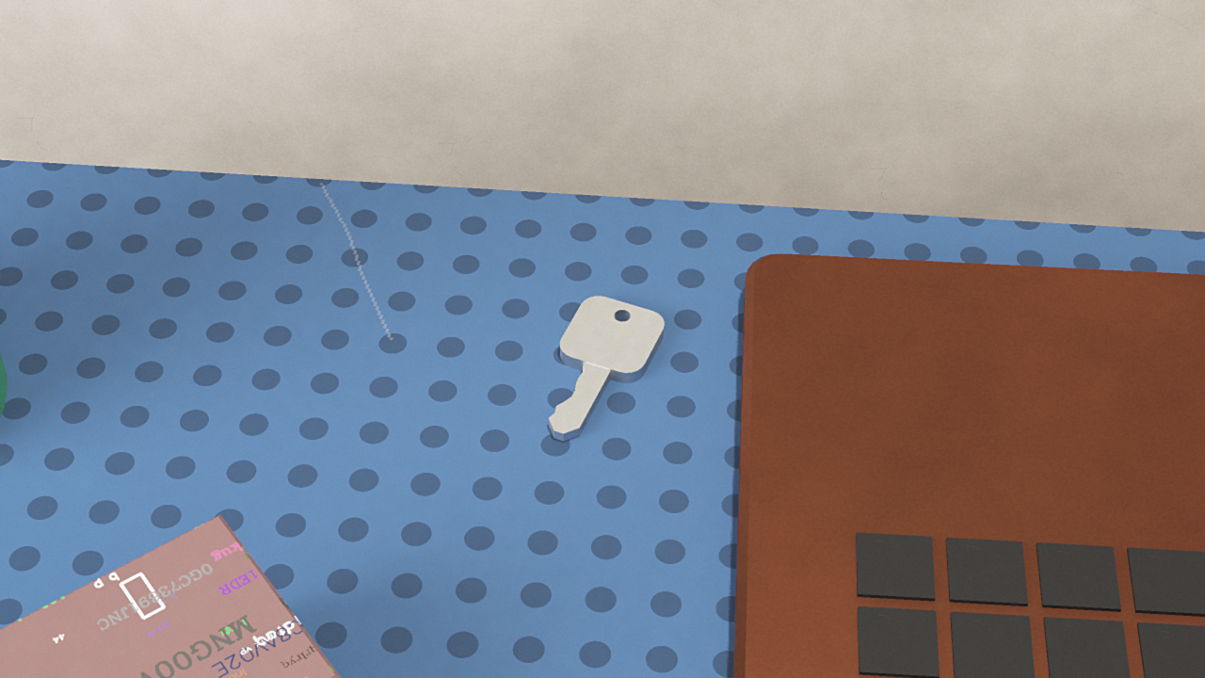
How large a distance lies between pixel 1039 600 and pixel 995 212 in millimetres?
306

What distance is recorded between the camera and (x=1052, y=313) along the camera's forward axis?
1.536 feet

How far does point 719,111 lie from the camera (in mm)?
676

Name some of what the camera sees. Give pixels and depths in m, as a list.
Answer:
- key [603,355]: 0.470 m

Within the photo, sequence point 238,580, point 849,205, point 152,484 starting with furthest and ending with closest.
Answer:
point 849,205
point 152,484
point 238,580

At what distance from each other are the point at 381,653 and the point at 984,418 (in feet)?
0.47

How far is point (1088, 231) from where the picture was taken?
19.87 inches

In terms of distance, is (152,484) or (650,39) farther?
(650,39)

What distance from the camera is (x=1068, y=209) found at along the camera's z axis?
27.36 inches

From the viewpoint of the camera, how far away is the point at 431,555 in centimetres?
43.6

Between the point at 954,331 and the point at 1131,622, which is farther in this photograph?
the point at 954,331

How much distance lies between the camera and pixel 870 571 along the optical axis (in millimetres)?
416

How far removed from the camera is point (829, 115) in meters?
0.67

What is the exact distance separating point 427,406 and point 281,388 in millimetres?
35

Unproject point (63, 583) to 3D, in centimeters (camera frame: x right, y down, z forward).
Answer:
(-11.6, 5.3, 43.0)

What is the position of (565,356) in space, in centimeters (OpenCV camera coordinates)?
(-0.9, 0.4, 47.2)

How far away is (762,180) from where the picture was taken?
697mm

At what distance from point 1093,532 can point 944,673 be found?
0.05m
